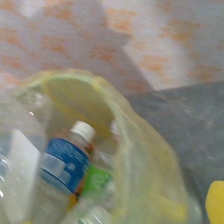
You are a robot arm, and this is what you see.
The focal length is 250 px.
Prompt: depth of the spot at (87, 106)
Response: 35.2 centimeters

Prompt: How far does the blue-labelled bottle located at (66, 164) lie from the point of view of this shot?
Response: 29.8 centimeters

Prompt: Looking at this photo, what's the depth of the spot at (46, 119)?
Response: 37.3 centimeters

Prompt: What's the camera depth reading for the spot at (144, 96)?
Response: 57.1 centimeters

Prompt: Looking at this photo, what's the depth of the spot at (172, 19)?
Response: 36.4 centimeters

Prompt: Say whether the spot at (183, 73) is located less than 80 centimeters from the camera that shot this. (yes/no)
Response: yes

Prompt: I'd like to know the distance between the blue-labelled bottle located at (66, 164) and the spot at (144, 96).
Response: 31.7 centimeters

